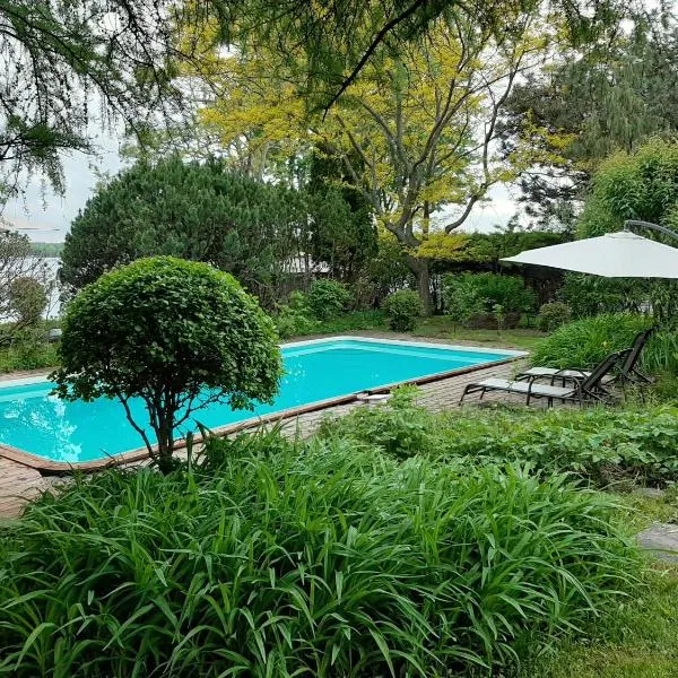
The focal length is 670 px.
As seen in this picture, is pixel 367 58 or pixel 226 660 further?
pixel 367 58

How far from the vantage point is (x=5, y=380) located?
9305mm

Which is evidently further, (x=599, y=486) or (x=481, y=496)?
(x=599, y=486)

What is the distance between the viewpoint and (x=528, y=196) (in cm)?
1970

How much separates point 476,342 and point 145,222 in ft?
21.3

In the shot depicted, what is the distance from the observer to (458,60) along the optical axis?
12.6m

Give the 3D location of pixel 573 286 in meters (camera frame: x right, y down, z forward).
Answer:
(4.36, -0.98, 12.48)

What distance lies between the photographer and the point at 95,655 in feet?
7.50

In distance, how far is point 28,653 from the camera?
2.23 m

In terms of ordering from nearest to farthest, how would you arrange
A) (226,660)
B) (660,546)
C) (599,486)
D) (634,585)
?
1. (226,660)
2. (634,585)
3. (660,546)
4. (599,486)

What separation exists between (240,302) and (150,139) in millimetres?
1067

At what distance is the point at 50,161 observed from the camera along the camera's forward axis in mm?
3475

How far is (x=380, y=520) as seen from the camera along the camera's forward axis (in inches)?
113

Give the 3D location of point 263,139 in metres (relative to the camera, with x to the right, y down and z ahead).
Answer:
(-1.66, -4.40, 14.80)

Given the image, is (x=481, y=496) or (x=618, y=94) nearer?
(x=481, y=496)

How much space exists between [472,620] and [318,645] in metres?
0.56

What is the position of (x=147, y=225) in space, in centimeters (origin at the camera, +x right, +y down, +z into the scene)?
(-346, -205, 1214)

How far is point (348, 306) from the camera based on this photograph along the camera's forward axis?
53.0ft

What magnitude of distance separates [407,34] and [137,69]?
150cm

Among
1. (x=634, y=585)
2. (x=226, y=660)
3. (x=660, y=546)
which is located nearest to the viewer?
(x=226, y=660)

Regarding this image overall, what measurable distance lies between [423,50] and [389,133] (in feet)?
37.0

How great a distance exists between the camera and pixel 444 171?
15203 millimetres

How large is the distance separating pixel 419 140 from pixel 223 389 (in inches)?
496
